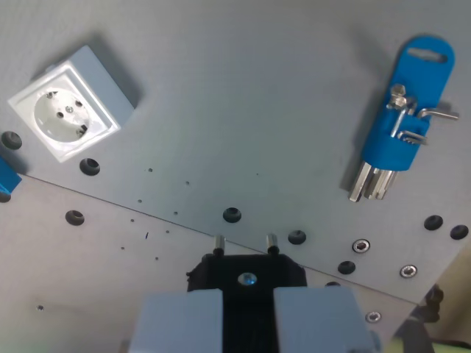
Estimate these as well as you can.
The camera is 36.7 centimetres above the table.
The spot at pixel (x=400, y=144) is 2.1 centimetres above the table.
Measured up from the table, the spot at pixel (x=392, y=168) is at 2.1 centimetres.
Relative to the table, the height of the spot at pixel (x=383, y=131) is 1.8 centimetres.
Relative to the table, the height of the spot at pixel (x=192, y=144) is 0.0 centimetres.
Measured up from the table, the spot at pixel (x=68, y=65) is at 4.5 centimetres.
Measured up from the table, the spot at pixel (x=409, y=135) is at 2.1 centimetres.
